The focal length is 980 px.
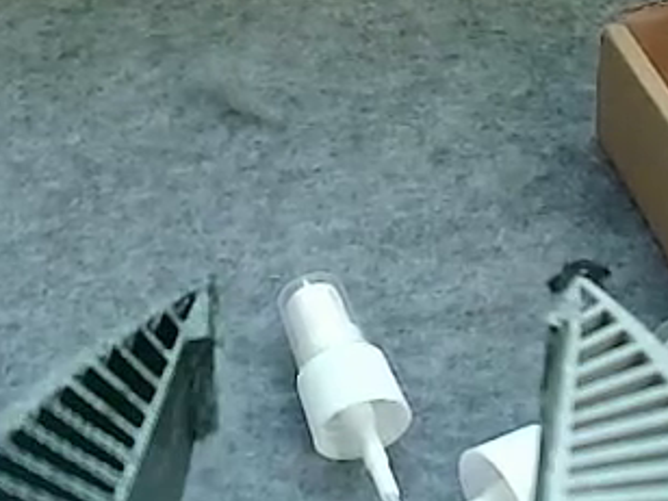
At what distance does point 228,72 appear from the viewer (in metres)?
0.32

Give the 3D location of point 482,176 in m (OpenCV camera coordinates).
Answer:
(0.042, -0.021, 0.284)

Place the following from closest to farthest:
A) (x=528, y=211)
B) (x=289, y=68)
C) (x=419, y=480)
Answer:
(x=419, y=480) < (x=528, y=211) < (x=289, y=68)

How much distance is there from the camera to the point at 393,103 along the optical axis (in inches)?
12.05

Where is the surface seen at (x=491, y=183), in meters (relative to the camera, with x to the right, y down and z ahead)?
(0.044, -0.019, 0.282)

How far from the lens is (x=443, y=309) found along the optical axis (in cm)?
25.6

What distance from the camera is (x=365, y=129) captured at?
0.985 ft

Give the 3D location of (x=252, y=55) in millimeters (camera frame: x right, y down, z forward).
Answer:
(-27, -66, 326)

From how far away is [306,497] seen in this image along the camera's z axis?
0.743ft

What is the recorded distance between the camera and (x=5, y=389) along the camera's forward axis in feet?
0.82

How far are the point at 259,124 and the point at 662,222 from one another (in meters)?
0.12

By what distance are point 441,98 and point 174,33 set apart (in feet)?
0.33

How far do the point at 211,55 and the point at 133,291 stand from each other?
0.10m

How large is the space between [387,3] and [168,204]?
113mm

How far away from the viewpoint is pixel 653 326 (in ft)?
0.82

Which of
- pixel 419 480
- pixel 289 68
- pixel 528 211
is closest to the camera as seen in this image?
pixel 419 480

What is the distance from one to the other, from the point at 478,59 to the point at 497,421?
13.0cm

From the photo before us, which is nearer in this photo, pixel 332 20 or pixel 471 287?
pixel 471 287

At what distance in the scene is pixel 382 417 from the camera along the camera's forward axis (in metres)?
0.22

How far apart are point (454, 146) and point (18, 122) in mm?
142

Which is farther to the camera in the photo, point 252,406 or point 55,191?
point 55,191

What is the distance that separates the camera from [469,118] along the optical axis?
0.30 m

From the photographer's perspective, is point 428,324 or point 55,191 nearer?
point 428,324
